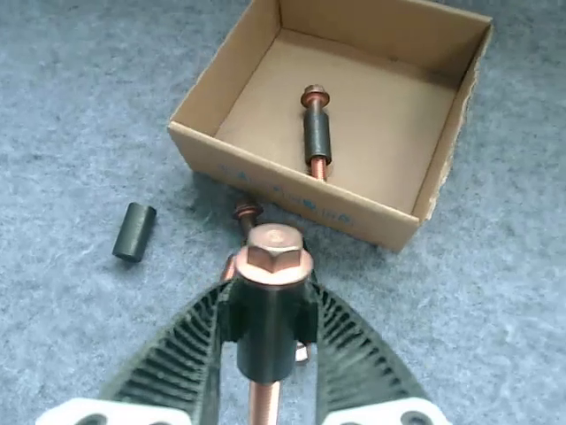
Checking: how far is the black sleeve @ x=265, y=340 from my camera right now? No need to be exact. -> Roughly 11 centimeters.
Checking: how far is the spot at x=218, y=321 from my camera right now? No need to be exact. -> Roughly 10 centimeters.
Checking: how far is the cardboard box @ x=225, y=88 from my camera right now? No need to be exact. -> Roughly 28 centimeters.
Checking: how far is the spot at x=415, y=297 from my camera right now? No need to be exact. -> Roughly 24 centimeters.
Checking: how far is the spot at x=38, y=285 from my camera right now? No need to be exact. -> Roughly 25 centimeters.
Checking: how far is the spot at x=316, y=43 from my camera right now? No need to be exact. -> Roughly 31 centimeters.
